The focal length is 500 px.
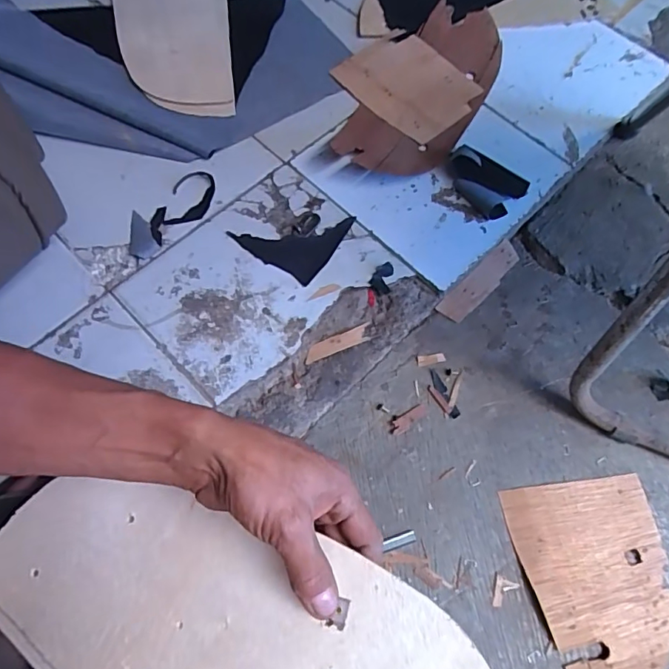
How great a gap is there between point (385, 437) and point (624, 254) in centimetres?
41.3

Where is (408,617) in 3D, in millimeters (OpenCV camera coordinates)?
(43, 163, 294)

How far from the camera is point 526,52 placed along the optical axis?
0.791 m

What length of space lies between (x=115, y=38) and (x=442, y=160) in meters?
0.554

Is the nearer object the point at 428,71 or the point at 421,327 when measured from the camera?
the point at 421,327

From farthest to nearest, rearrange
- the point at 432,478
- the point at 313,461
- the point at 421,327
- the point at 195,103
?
the point at 195,103 → the point at 421,327 → the point at 432,478 → the point at 313,461

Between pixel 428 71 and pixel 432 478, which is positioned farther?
pixel 428 71

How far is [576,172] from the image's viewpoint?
72.5 centimetres

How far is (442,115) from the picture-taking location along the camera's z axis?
0.744 meters

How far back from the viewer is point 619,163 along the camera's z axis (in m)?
0.734

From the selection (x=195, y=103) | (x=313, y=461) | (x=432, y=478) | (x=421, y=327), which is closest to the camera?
(x=313, y=461)

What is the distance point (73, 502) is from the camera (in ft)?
1.357

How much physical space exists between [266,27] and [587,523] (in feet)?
2.761

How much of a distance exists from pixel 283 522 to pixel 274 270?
41.0 centimetres

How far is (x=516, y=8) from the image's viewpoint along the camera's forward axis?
82.6cm

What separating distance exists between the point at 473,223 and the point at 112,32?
651mm

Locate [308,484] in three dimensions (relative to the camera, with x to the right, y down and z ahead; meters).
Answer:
(-0.015, 0.090, 0.308)

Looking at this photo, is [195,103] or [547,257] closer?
[547,257]

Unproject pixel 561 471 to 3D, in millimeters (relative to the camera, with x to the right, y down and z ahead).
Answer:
(253, 152, 558)

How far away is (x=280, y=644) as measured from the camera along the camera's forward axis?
1.037 ft

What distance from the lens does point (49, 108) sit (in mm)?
735

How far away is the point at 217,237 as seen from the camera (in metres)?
0.668

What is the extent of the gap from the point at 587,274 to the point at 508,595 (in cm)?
40.9
